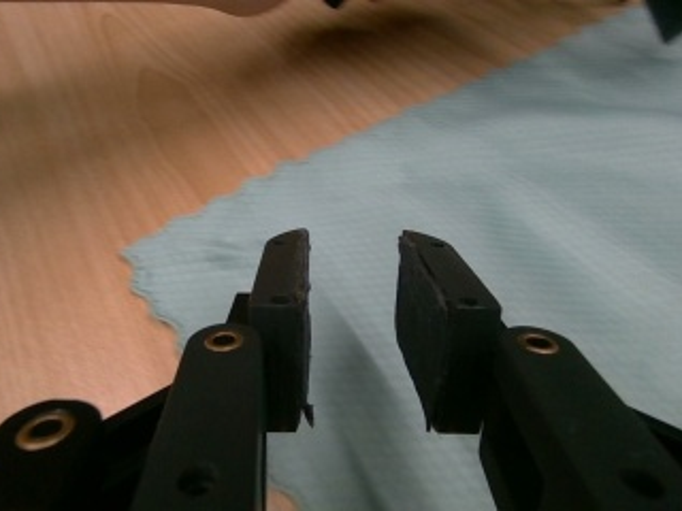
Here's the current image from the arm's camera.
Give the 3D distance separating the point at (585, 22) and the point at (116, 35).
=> 0.218m.
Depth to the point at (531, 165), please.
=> 0.163m.
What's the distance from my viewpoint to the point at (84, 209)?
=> 0.157m.
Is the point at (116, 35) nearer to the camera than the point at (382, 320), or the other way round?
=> The point at (382, 320).
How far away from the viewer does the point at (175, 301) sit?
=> 0.135m.
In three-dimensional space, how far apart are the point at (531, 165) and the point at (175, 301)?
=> 0.126m.
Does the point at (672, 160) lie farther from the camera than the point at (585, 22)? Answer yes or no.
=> No.
